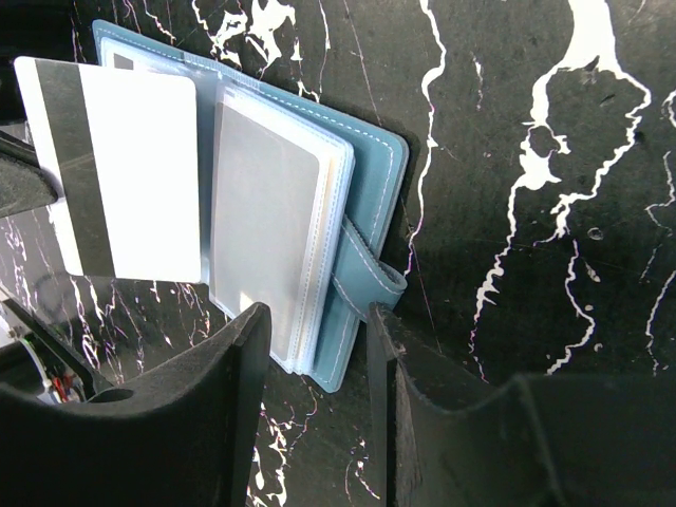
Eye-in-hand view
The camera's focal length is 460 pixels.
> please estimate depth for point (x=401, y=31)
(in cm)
Looks like 12 centimeters.
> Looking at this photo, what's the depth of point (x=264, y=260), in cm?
17 centimeters.
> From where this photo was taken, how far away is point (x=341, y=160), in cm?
Close to 13 centimeters.
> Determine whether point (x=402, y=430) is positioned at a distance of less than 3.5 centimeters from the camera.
No.
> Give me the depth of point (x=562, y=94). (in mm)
Around 103 millimeters.
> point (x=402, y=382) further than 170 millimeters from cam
No.
